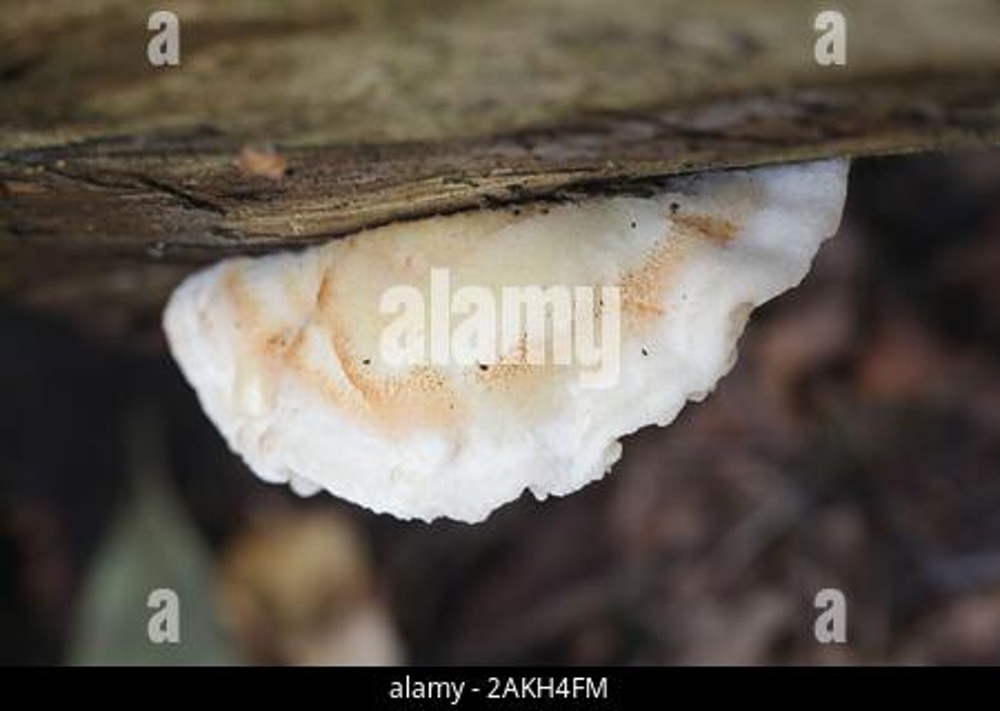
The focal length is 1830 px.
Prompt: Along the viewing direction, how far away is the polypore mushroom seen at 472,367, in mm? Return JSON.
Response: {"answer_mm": 179}

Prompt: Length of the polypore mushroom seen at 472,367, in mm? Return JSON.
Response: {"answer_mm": 64}

